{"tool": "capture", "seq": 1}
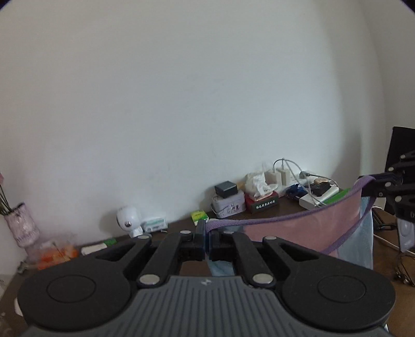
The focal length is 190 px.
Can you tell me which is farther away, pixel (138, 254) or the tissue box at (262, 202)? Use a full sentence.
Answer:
Between the tissue box at (262, 202) and pixel (138, 254), the one that lies farther from the camera is the tissue box at (262, 202).
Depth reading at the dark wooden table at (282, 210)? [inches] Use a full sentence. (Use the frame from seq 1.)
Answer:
The dark wooden table at (282, 210) lies at roughly 24.1 in from the camera.
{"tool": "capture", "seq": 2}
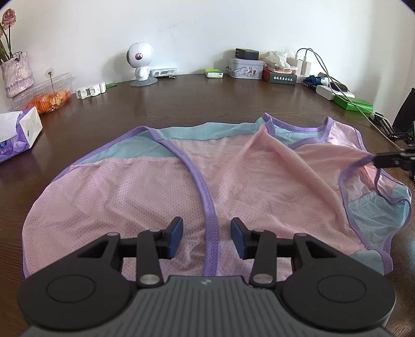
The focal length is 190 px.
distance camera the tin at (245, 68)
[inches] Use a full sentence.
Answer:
The z-distance from the camera to the tin at (245, 68) is 20.9 in.
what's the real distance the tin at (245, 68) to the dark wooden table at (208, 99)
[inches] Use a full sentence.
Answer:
The tin at (245, 68) and the dark wooden table at (208, 99) sit about 9.3 in from each other.
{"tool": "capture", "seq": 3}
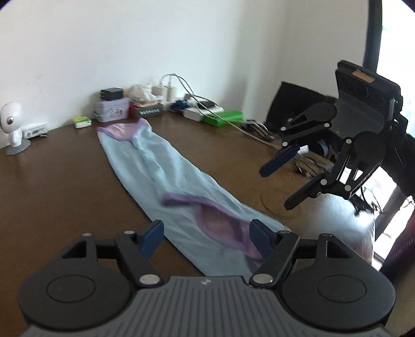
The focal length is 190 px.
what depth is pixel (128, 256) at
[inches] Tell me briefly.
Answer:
The distance from the camera to pixel (128, 256) is 2.8 in.
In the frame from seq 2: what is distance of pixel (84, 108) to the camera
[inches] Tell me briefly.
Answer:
The depth of pixel (84, 108) is 15.8 in.
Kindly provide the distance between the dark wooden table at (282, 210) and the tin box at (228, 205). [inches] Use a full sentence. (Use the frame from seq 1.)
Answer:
The distance separating the dark wooden table at (282, 210) and the tin box at (228, 205) is roughly 7.4 in.
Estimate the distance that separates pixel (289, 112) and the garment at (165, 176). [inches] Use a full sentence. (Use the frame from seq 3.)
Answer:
As the crow flies, pixel (289, 112) to the garment at (165, 176) is 33.1 in.
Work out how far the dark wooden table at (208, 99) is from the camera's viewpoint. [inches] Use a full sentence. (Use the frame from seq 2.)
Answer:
The distance from the camera to the dark wooden table at (208, 99) is 15.9 in.
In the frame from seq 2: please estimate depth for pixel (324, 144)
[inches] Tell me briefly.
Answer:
Pixel (324, 144) sits 9.6 in from the camera.
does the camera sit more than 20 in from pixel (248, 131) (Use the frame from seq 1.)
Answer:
yes
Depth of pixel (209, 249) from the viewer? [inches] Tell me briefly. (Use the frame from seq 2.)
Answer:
From the lens, pixel (209, 249) is about 5.9 in away.
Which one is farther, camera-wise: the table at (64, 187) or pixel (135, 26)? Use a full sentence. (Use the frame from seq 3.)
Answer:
Seen from the camera, of the table at (64, 187) and pixel (135, 26) the further one is pixel (135, 26).
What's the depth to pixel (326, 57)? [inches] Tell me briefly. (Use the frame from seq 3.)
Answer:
Pixel (326, 57) appears at a camera distance of 35.8 in.
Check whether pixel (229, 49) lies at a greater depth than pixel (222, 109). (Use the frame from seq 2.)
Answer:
yes
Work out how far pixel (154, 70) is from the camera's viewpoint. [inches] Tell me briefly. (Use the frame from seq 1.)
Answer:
Pixel (154, 70) is at a depth of 20.3 in.
